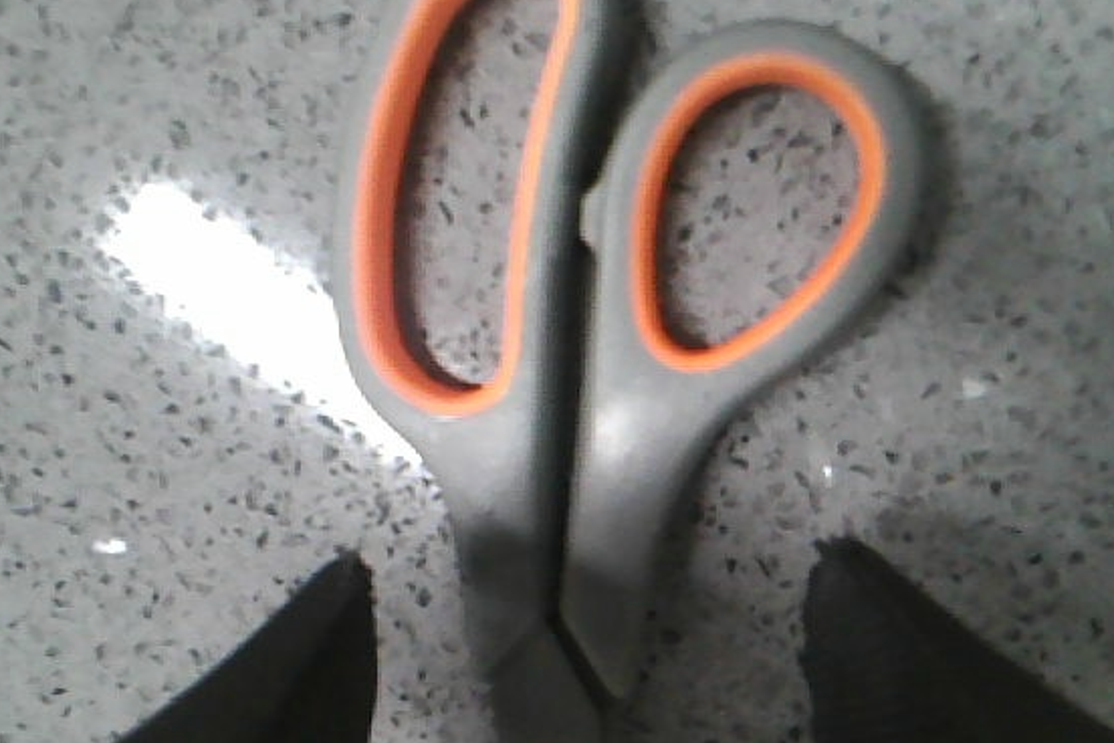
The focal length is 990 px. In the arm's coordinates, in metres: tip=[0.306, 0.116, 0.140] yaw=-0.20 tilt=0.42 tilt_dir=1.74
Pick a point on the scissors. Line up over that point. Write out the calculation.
Scissors: at (562, 457)
Where the gripper would land: (624, 590)
Gap right in the picture ≈ -0.008 m
Gap up in the picture ≈ 0.019 m
Picture right, in the arm's axes = (cos(yaw), sin(yaw)) = (cos(-0.20), sin(-0.20)) = (0.980, -0.199)
Picture up, in the arm's axes = (-sin(yaw), cos(yaw)) = (0.199, 0.980)
Move = gap right * picture right + gap up * picture up = -0.008 * (0.980, -0.199) + 0.019 * (0.199, 0.980) = (-0.004, 0.020) m
Goal = tip + move = (0.306, 0.116) + (-0.004, 0.020) = (0.302, 0.136) m
Distance to move = sqrt((-0.004)^2 + 0.020^2) = 0.02040 m
Lined up before moving (within 0.02 m)? 0.02040 >= 0.02, so no
